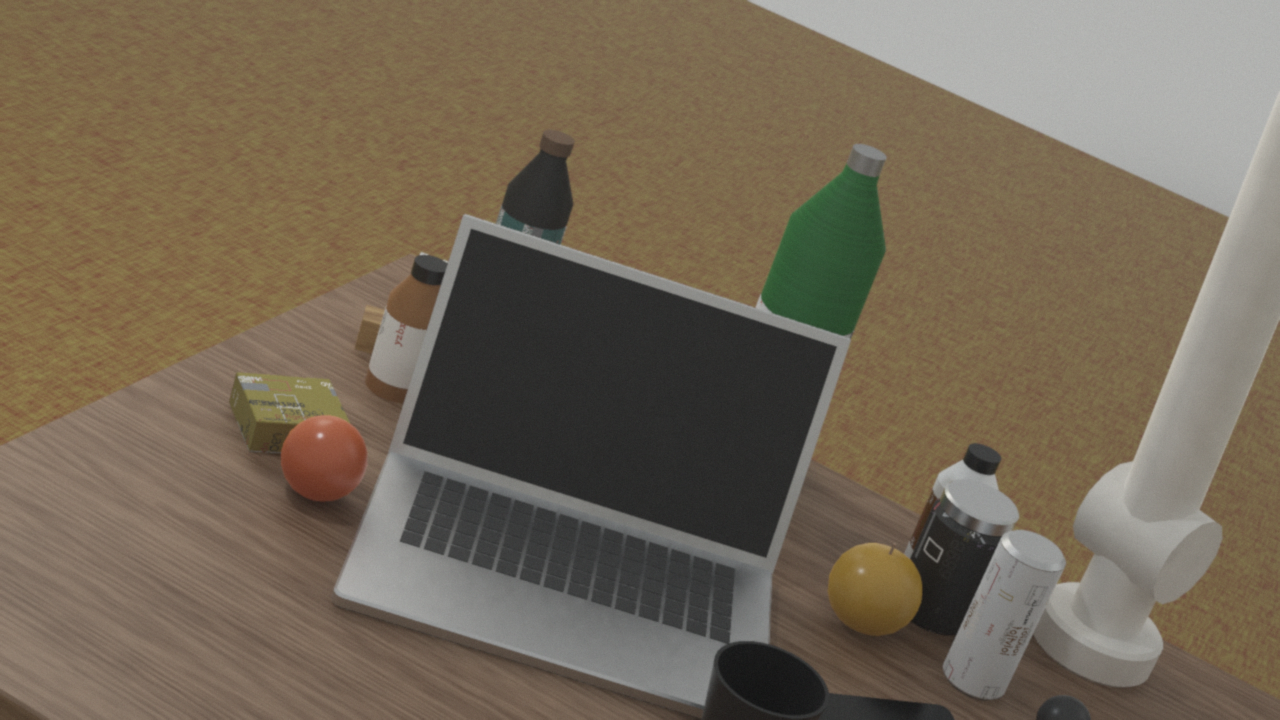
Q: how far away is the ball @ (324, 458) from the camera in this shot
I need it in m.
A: around 1.57 metres
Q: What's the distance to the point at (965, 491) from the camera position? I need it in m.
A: around 1.70 metres
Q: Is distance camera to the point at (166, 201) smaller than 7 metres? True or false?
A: true
